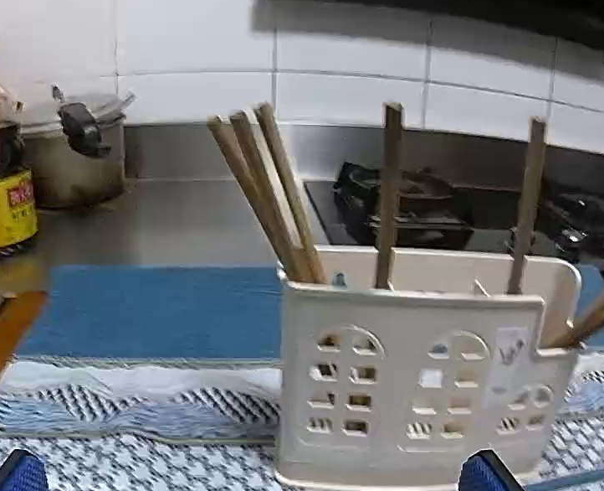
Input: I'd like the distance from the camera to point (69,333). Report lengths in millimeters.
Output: Depth: 464 millimeters.
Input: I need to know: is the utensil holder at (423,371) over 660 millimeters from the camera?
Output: nope
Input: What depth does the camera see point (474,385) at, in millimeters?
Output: Estimated at 282 millimeters.
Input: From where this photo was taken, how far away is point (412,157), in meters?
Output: It's roughly 1.113 meters from the lens.
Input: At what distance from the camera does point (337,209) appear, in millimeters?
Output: Looks like 925 millimeters.
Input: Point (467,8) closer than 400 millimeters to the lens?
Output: nope
